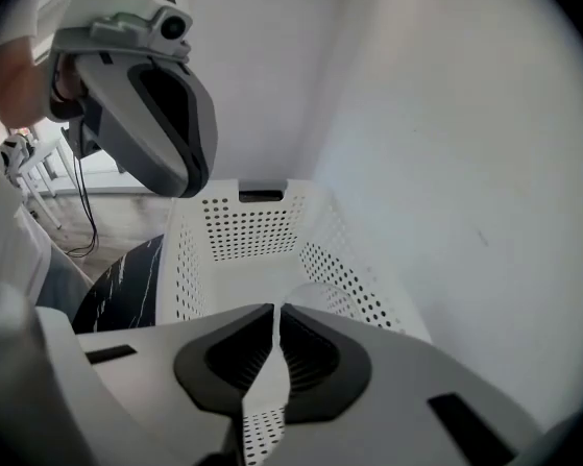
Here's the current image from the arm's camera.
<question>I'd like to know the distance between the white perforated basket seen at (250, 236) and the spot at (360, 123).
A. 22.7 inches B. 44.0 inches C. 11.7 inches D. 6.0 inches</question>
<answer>A.</answer>
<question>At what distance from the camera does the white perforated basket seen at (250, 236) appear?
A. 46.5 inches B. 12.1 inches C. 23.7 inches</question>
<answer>B.</answer>
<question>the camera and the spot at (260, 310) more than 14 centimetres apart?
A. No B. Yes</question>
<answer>A.</answer>
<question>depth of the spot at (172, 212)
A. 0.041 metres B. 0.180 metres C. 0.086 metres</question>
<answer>B.</answer>
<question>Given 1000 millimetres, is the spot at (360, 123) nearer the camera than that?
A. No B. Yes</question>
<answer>B.</answer>
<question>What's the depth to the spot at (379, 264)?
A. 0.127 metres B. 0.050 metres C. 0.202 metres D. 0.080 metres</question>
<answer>C.</answer>
